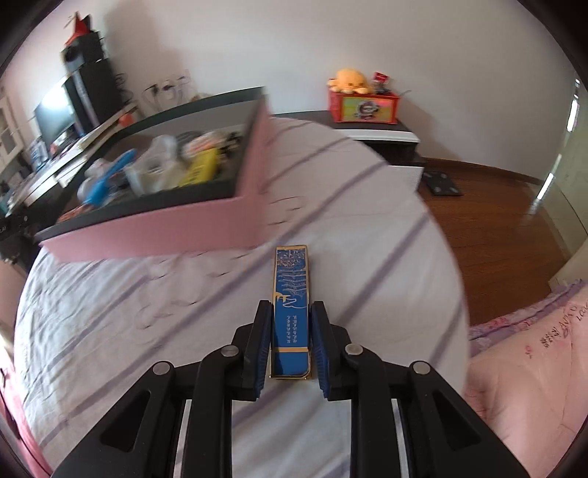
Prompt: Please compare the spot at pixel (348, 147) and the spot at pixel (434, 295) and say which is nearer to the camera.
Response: The spot at pixel (434, 295).

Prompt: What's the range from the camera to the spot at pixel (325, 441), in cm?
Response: 8.3 centimeters.

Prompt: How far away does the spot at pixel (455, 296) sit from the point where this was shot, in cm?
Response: 12.0 centimeters.

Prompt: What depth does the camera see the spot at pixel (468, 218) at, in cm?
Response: 106.0 centimeters.

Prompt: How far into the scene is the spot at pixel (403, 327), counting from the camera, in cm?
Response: 11.4 centimeters.

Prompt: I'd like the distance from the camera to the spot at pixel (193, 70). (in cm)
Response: 83.5 centimeters.

